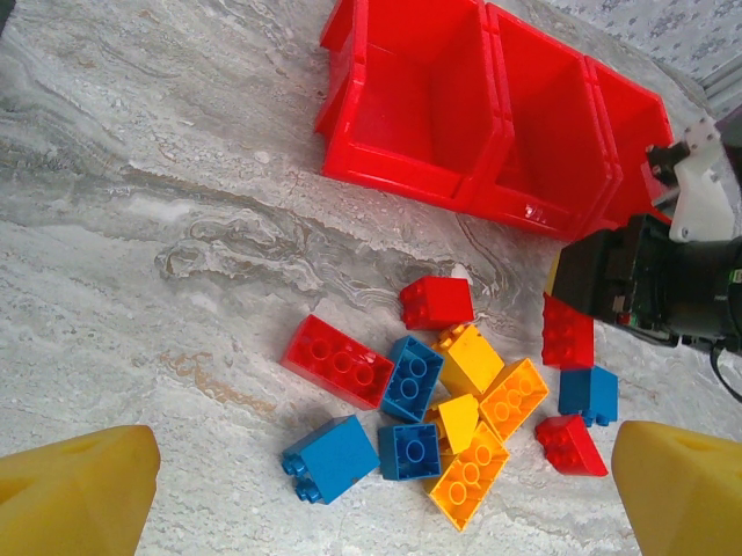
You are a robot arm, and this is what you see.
<question>In the camera image, the legos is absent from which side of the long red brick seen at (x=337, y=361): right or left?
(A) right
(B) left</question>
<answer>(B) left</answer>
<question>If you listed the objects in the order a Hebrew reader scans a line, which comes last, the legos or the long red brick seen at (x=337, y=361)?
(A) the long red brick
(B) the legos</question>
<answer>(A) the long red brick</answer>
